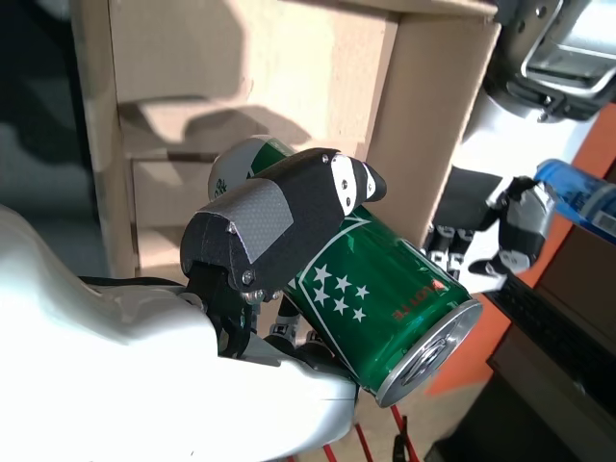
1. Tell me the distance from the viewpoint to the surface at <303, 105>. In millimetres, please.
259 mm
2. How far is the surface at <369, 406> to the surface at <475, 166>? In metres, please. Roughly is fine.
2.28 m
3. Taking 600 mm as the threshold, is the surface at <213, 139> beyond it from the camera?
No
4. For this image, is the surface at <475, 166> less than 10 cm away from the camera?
No
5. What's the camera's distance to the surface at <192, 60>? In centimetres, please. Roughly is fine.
22 cm
